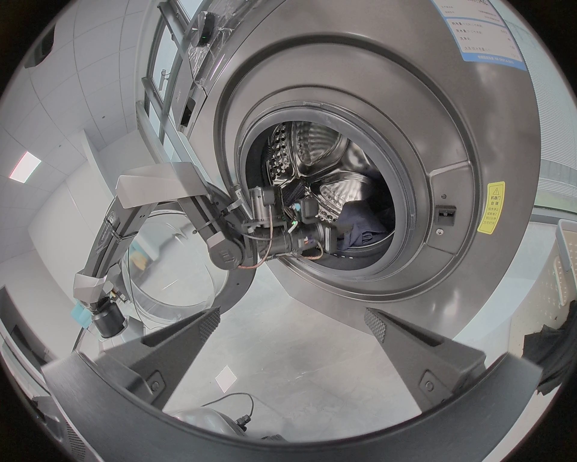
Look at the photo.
Can you tell how far pixel 292,355 is from the camera?

46.1 cm

How far off is pixel 178,147 from whoever took this picture?

188.9 cm

Seen from the camera, which is farther off, pixel 427,259 or pixel 294,361?

pixel 294,361

